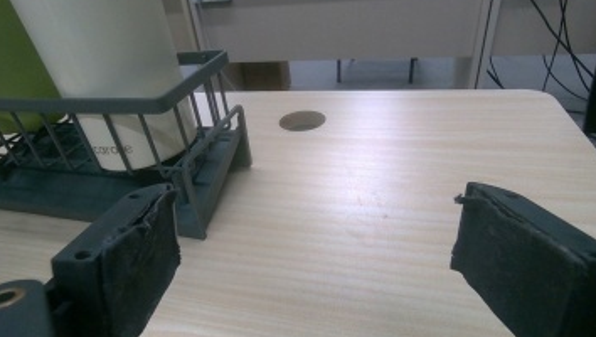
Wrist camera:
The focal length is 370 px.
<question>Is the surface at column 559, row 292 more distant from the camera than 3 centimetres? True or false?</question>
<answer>true</answer>
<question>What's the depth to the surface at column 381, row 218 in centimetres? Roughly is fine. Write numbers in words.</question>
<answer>twenty-six centimetres</answer>
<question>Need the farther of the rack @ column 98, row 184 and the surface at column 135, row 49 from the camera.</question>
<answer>the rack @ column 98, row 184</answer>
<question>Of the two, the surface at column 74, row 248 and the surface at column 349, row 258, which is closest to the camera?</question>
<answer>the surface at column 74, row 248</answer>
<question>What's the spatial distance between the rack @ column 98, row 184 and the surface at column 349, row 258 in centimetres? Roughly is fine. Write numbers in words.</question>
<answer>twenty centimetres</answer>
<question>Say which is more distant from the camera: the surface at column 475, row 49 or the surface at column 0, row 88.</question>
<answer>the surface at column 475, row 49</answer>
